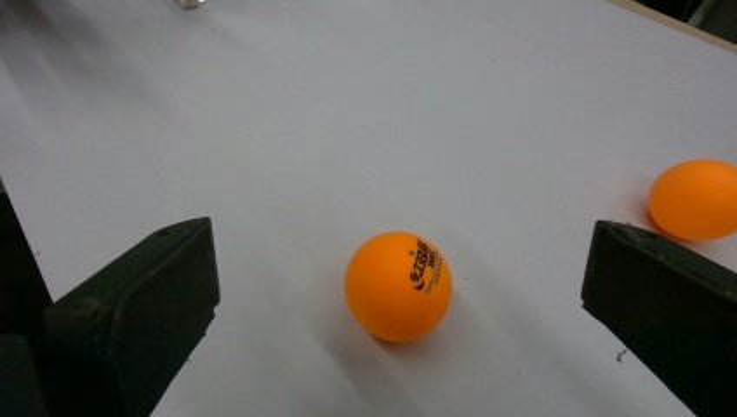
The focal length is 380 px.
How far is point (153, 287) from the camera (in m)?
0.064
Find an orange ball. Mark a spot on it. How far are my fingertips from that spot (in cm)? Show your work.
Where the fingertips would meet: pixel (397, 230), depth ≈ 11.2 cm
Orange ball: pixel (397, 273), depth ≈ 12.5 cm
Forward = object depth - fingertip depth = 12.5 - 11.2 = 1.3 cm
Right of the fingertips ≈ 0.1 cm
Down from the fingertips ≈ 1.5 cm
Distance = sqrt(forward^2 + right^2 + down^2) = sqrt(1.3^2 + 0.1^2 + 1.5^2) = 2.0 cm
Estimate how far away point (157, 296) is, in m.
0.064
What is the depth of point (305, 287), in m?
0.162
